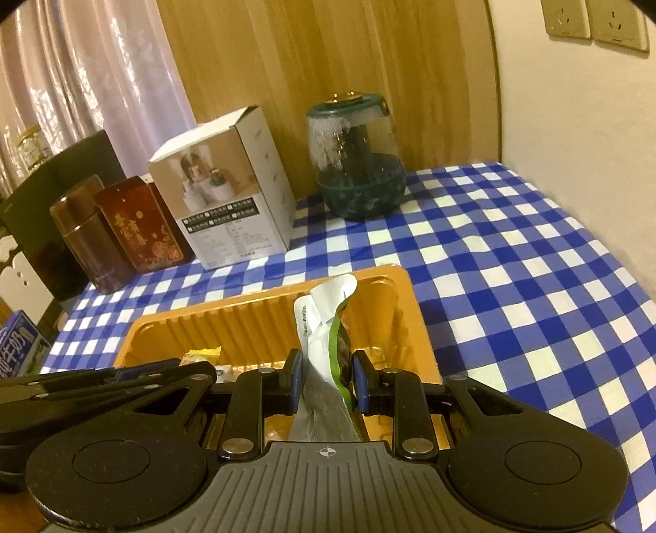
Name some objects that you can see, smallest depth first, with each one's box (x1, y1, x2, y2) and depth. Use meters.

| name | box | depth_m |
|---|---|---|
| orange plastic bin | [115, 265, 441, 440] | 0.242 |
| white cardboard box | [149, 106, 296, 269] | 0.339 |
| glass jar | [306, 92, 405, 220] | 0.352 |
| brown thermos bottle | [50, 175, 135, 294] | 0.382 |
| red box | [94, 176, 194, 273] | 0.387 |

